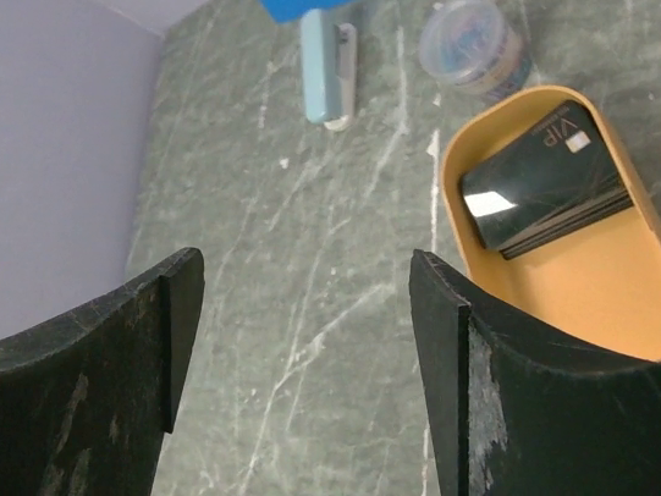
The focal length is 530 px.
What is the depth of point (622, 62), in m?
0.323
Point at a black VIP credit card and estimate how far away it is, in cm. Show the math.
Pixel: (547, 181)
Edge pixels: (470, 211), (607, 149)
Size in pixels = √((607 - 470)² + (211 - 149)²) = 150 px
Actual size ≈ 8.6 cm
Distance from the camera = focal length · actual size / size in pixels = 530 · 8.6 / 150 = 30.4 cm
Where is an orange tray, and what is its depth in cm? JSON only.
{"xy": [602, 282], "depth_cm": 30.1}
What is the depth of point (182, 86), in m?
0.742
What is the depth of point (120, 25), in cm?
81.2
